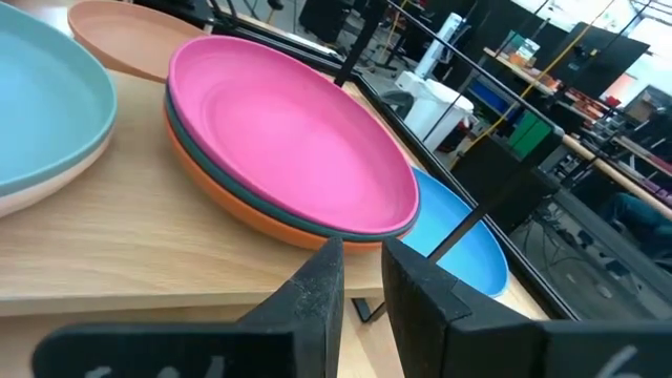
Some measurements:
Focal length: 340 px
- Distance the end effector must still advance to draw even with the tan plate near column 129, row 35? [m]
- roughly 0.343 metres
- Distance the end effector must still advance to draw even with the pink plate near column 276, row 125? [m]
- roughly 0.191 metres
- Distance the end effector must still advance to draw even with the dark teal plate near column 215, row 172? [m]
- roughly 0.071 metres
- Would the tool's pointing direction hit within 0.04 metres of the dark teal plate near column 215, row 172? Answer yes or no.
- no
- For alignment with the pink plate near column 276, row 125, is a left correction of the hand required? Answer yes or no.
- yes
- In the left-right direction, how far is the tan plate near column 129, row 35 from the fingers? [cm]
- 25.5 centimetres to the left
